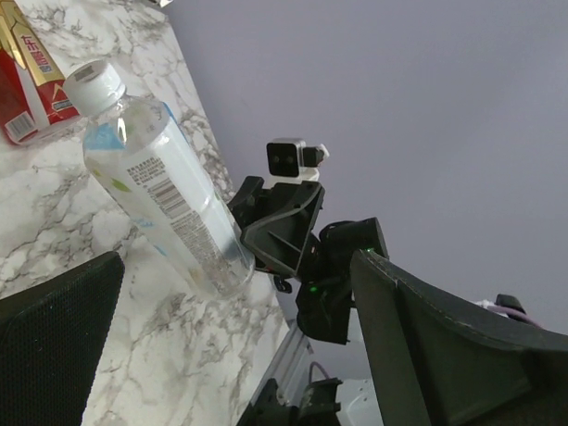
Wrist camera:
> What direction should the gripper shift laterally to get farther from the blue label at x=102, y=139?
right
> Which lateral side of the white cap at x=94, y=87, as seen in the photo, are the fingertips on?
right
